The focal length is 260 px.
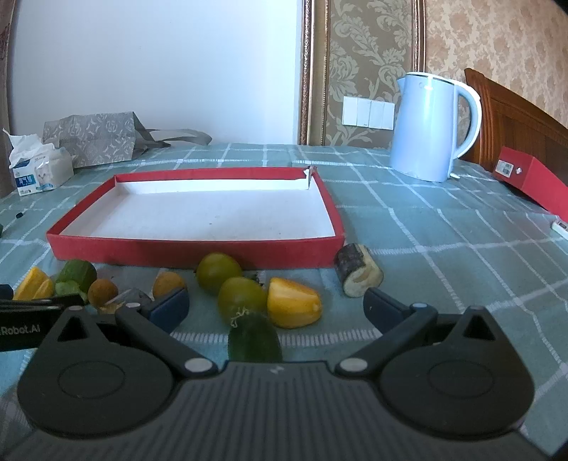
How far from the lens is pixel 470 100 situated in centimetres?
39.7

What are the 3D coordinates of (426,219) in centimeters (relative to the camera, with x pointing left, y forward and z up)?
(-21.5, 33.3, 0.8)

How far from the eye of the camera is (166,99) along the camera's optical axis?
0.74m

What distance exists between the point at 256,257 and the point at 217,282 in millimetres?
44

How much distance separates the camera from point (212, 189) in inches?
14.91

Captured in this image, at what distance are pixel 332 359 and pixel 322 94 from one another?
27.78 inches

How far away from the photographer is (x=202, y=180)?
0.38 m

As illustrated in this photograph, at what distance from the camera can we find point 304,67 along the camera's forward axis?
0.64 meters

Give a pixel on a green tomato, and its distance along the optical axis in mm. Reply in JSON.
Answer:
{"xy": [241, 298], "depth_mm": 168}

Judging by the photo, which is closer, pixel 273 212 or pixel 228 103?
pixel 273 212

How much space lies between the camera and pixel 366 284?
0.20 m

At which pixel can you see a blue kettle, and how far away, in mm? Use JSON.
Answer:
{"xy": [430, 127], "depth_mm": 454}

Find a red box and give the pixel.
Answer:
[532,177]

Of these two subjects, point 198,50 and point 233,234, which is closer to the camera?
point 233,234

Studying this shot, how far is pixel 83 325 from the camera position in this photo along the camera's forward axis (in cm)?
6.3

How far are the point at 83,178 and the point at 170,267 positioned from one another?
0.42 meters

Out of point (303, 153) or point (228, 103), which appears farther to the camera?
point (228, 103)

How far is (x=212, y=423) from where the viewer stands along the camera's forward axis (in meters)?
0.04

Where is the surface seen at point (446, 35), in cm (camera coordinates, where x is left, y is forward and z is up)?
(-61.6, 61.7, 68.6)

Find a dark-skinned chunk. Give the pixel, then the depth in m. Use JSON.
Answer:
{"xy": [359, 270], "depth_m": 0.193}

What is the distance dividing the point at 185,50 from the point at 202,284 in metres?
0.80

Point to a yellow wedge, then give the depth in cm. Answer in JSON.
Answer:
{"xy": [293, 301], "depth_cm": 17.3}
